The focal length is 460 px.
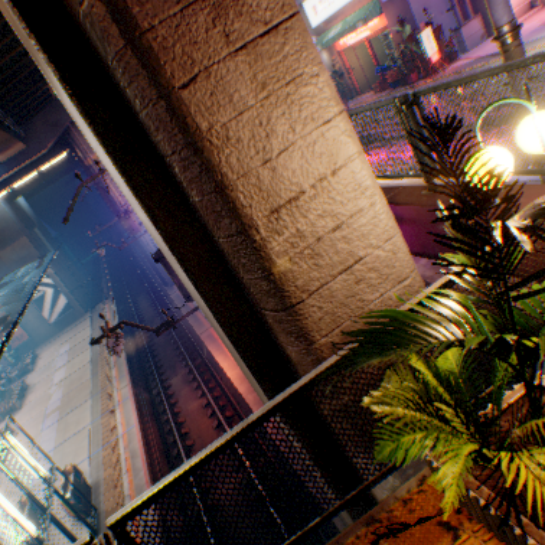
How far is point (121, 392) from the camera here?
76.5ft

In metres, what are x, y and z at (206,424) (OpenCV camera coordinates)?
(-2.93, 6.61, 19.37)

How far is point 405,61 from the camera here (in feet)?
64.8

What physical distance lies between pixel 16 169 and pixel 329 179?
32.1 metres

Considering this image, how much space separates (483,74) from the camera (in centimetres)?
497

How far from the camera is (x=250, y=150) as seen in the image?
12.0ft

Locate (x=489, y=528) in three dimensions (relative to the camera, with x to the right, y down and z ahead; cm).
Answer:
(137, 165, 306)

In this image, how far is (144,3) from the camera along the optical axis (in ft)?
10.5

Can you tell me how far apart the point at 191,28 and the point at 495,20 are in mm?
3606

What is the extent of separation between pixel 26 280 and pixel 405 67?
3565cm

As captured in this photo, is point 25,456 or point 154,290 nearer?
point 25,456

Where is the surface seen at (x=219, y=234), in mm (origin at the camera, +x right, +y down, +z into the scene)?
(-476, -318, 3950)

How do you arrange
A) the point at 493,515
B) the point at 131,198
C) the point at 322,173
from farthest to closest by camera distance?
the point at 131,198
the point at 322,173
the point at 493,515

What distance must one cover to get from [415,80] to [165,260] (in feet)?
46.3

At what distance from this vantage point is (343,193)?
4.02 m

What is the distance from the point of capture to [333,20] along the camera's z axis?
2405 centimetres

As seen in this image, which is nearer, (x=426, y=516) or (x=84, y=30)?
(x=426, y=516)

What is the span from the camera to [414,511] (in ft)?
11.5

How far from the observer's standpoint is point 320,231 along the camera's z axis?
400 centimetres

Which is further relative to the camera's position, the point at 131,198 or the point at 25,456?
the point at 25,456

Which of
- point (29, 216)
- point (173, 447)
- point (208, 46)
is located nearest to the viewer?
point (208, 46)

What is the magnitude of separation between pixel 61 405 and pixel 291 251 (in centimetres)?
2663

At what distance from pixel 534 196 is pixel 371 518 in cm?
350
